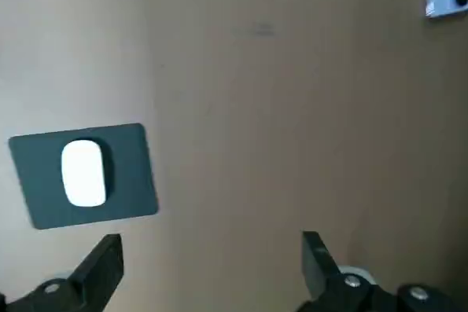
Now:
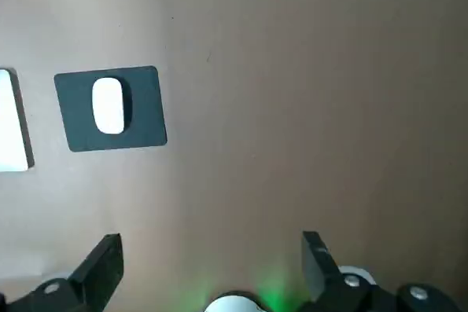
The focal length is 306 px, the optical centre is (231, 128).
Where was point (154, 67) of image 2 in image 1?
[141, 125]
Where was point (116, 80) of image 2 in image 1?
[94, 143]
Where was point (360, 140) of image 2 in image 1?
[376, 193]
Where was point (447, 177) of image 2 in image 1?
[462, 224]
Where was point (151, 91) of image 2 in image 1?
[137, 153]
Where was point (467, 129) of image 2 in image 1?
out of view
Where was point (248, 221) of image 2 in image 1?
[255, 288]
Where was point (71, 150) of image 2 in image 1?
[37, 228]
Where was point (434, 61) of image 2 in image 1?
[453, 108]
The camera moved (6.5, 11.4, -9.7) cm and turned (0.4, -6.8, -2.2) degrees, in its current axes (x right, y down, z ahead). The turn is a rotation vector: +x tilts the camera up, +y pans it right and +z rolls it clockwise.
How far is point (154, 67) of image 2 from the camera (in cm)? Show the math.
In image 1: (141, 125)
Lens distortion: small
Corrected for the turn = (141, 125) rotated by (-0.4, 6.8, 2.2) degrees = (179, 125)
Disparity in y = 125 - 67 = 58 px
Pixels from centre = 125 - 128 = -3 px
Depth = (focal length · move down - pixels from centre · move ahead) / disparity = (306 · 11.4 - (-3) · (-9.7)) / 58 = (3488.4 - 29.1) / 58 = 3459.3 / 58 = 59.6 cm
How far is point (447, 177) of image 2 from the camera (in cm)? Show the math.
In image 1: (462, 224)
Lens distortion: small
Corrected for the turn = (462, 224) rotated by (-0.4, 6.8, 2.2) degrees = (521, 247)
Disparity in x = 521 - 447 = 74 px
Pixels from centre = 521 - 231 = 290 px
Depth = (focal length · move right - pixels from centre · move ahead) / disparity = (306 · 6.5 - 290 · (-9.7)) / 74 = (1989 - (-2813)) / 74 = 4802 / 74 = 64.9 cm
